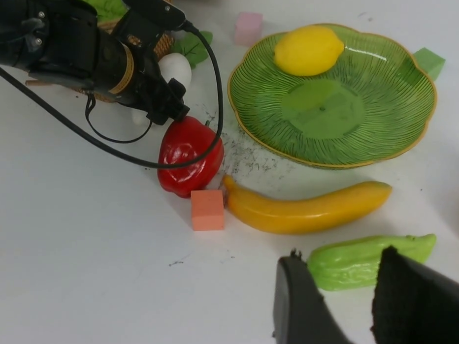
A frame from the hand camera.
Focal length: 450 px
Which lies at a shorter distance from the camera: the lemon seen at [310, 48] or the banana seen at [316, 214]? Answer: the banana
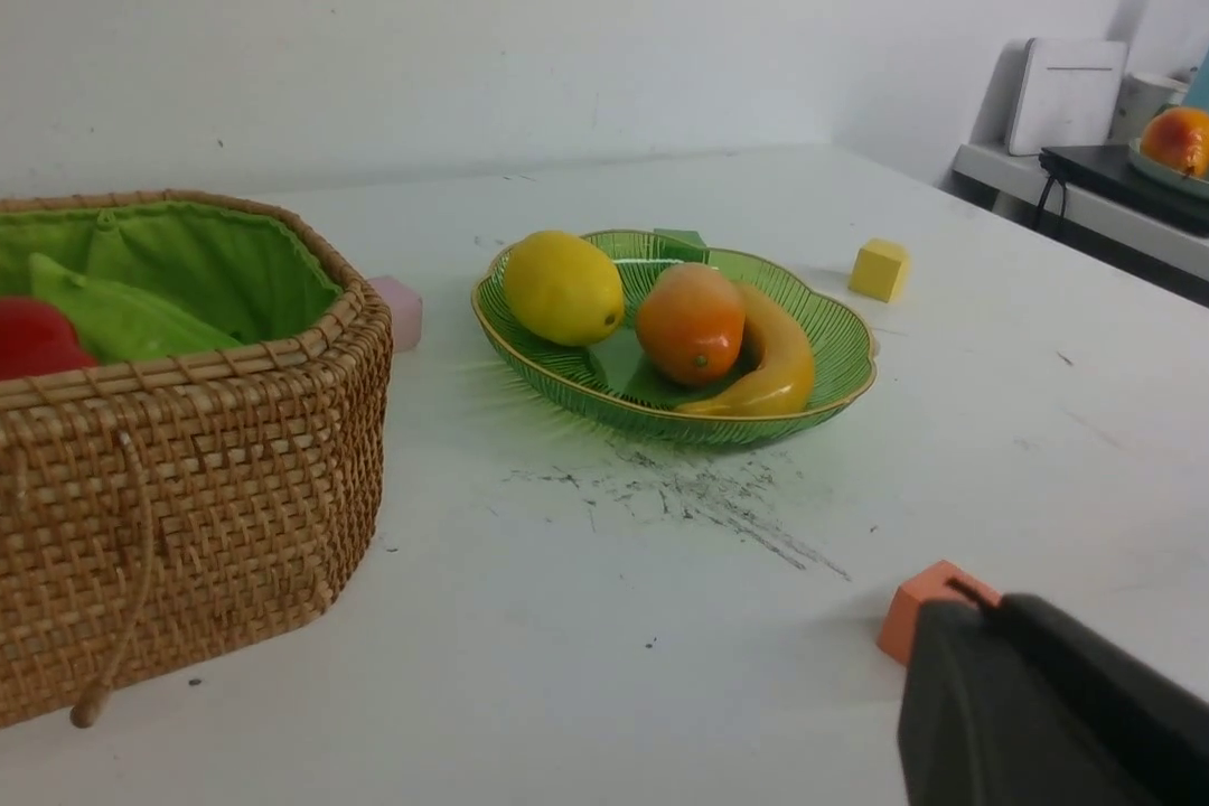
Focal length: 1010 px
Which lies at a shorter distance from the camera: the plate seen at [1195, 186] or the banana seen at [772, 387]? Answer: the banana
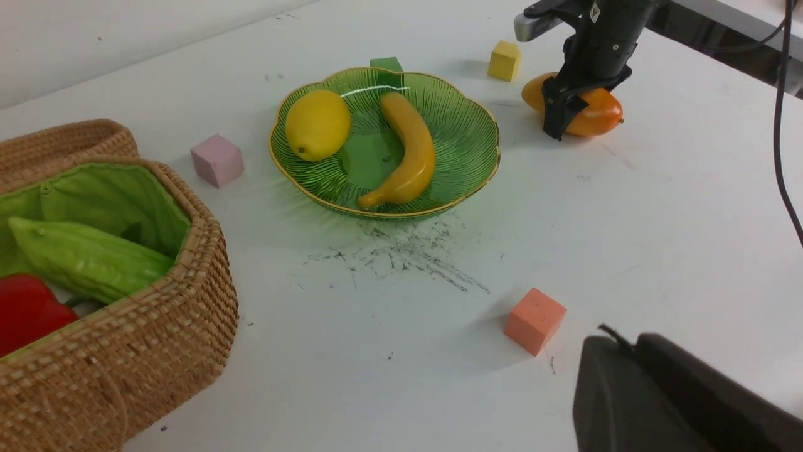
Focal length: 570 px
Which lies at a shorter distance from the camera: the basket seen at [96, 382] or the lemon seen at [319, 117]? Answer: the basket
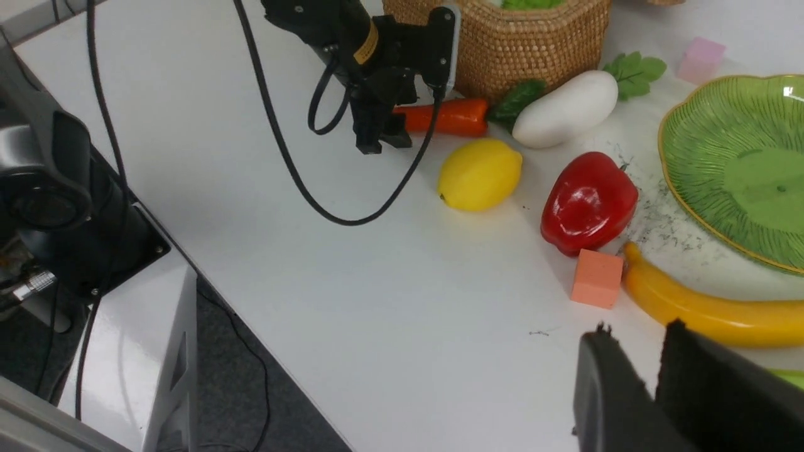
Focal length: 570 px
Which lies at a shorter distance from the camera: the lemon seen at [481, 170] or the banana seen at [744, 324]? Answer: the banana
